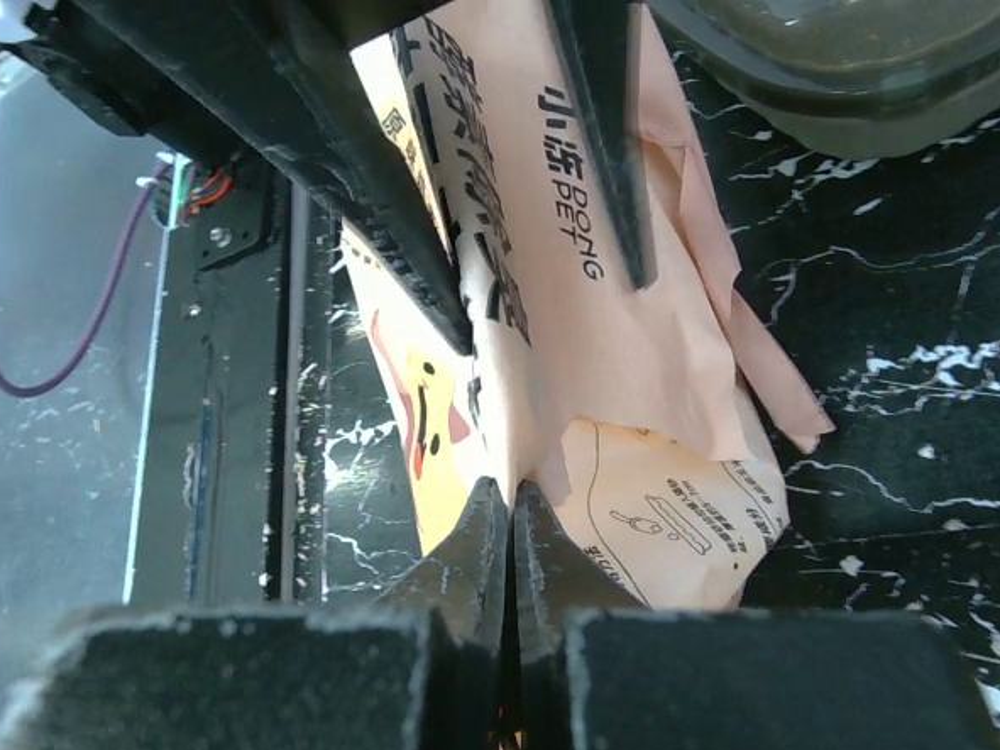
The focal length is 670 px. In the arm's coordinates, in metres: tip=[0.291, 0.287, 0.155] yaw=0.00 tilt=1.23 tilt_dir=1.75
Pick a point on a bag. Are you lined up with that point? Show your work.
Bag: at (599, 390)
Spot straight below the gripper: (674, 557)
Offset right in the image: about 0.015 m (as if seen from straight overhead; perspective puts the point's pixel left of the landing spot)
Offset up in the image: about 0.029 m
Image right, in the arm's axes = (cos(yaw), sin(yaw)) = (cos(0.00), sin(0.00)) = (1.000, 0.000)
Image up, in the arm's axes = (-sin(yaw), cos(yaw)) = (0.000, 1.000)
Move = offset right * image right + offset up * image up = 0.015 * (1.000, 0.000) + 0.029 * (0.000, 1.000) = (0.015, 0.029) m
Goal = tip + move = (0.291, 0.287) + (0.015, 0.029) = (0.306, 0.316) m
Length of the move = sqrt(0.015^2 + 0.029^2) = 0.033 m
Lined up (within 0.02 m)? 0.033 >= 0.02, so no
